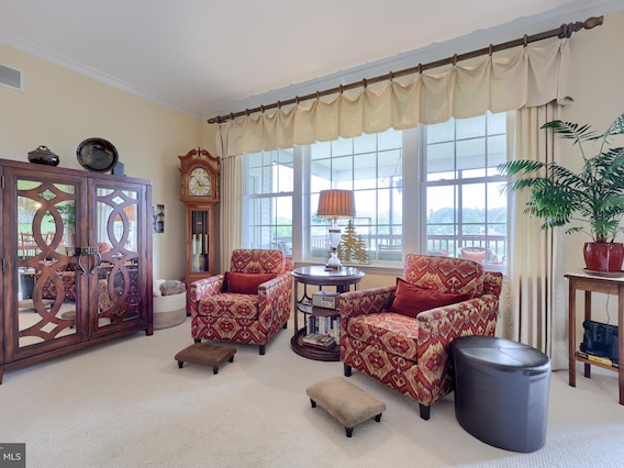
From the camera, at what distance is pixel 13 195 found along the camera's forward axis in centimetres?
224

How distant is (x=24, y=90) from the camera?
2714mm

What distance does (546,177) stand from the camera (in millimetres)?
2503

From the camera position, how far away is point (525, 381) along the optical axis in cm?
157

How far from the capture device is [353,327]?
2.25 m

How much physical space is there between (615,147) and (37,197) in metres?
4.51

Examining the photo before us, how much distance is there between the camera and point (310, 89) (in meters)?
3.65

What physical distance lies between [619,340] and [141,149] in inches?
188

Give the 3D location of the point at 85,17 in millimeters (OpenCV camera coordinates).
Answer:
(-1832, -1749, 2399)

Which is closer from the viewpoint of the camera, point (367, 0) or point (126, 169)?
point (367, 0)

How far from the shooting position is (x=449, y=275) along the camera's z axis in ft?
7.84

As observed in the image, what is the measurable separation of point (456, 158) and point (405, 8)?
54.5 inches

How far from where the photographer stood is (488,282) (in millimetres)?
2308

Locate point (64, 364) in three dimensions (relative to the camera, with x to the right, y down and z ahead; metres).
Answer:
(-2.09, 1.10, 2.50)

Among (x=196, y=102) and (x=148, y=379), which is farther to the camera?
(x=196, y=102)

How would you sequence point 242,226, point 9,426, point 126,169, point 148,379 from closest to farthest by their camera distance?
point 9,426
point 148,379
point 126,169
point 242,226

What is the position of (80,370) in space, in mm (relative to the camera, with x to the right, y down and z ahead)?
(-1863, 1102, 2390)

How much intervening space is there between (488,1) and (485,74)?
0.54 m

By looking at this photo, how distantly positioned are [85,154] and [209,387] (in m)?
2.51

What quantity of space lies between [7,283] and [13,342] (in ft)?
1.48

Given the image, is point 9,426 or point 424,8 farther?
point 424,8

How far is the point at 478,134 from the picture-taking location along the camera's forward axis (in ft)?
9.73

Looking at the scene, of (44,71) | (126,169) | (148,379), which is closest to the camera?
(148,379)
